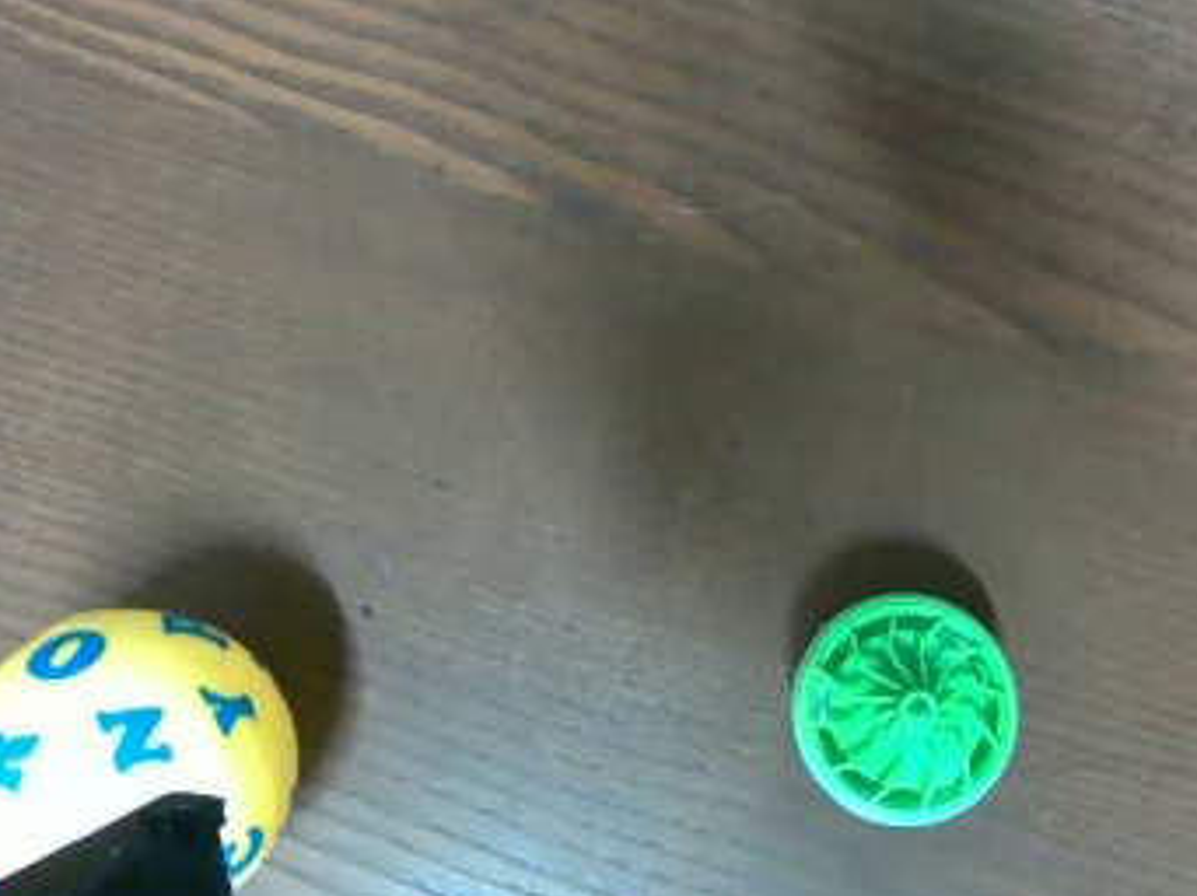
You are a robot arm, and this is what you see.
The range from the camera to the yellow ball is 21.2 cm.
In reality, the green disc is 5.1 cm wide.
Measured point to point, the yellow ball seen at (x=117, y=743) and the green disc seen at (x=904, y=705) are 15.9 cm apart.
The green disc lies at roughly 25.5 cm from the camera.
